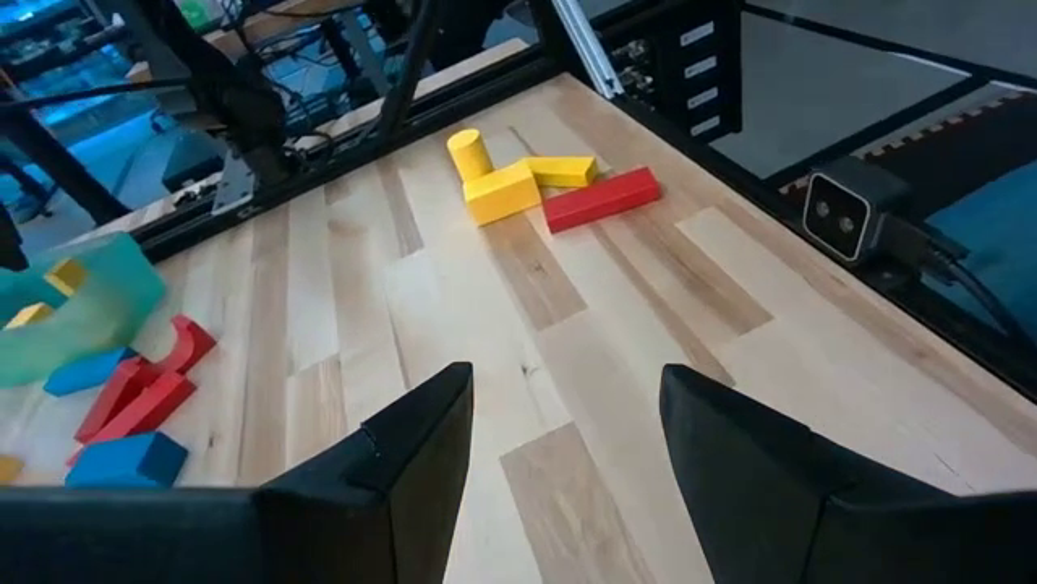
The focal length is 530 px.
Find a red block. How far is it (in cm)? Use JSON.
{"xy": [621, 193], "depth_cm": 40.5}
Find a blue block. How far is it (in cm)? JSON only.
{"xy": [138, 461], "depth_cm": 33.4}
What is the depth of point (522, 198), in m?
0.445
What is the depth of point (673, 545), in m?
0.234
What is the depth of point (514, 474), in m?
0.282
